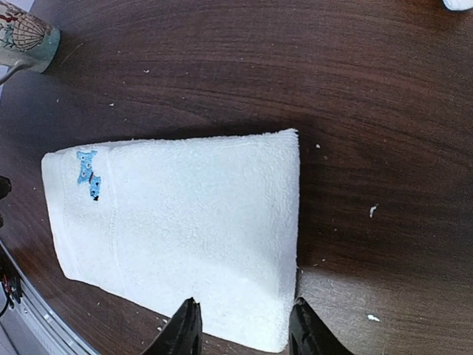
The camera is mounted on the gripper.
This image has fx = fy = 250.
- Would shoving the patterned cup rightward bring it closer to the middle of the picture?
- Yes
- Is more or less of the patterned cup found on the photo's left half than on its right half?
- More
